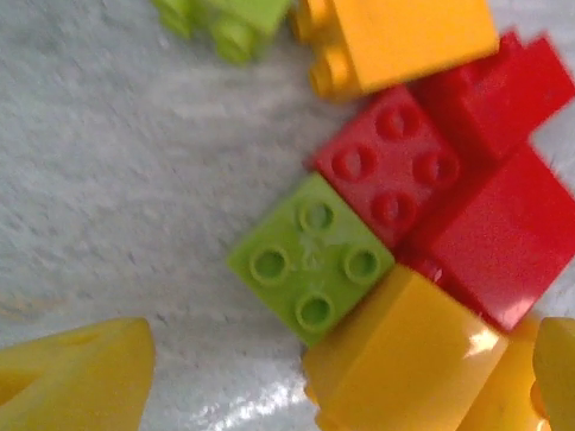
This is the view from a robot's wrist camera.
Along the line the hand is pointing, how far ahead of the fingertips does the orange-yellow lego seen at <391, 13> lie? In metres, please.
0.045 metres
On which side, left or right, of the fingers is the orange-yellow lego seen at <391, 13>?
right
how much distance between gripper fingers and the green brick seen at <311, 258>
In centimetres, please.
2.7 centimetres
